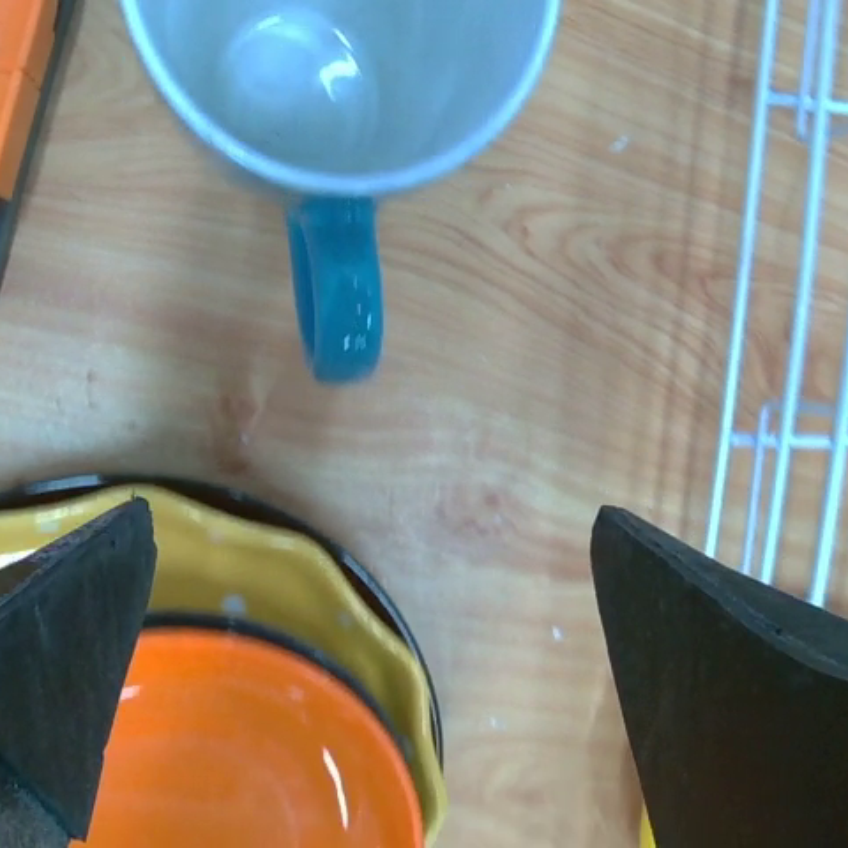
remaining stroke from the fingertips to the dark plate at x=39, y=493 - 0.037 m
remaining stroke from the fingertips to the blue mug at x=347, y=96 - 0.150 m
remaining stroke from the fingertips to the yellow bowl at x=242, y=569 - 0.029 m
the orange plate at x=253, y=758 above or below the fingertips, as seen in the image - below
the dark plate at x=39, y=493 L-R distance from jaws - 0.092 m left
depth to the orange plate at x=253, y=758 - 0.220 m
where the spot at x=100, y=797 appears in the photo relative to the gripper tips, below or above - below
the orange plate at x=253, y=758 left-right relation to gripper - left
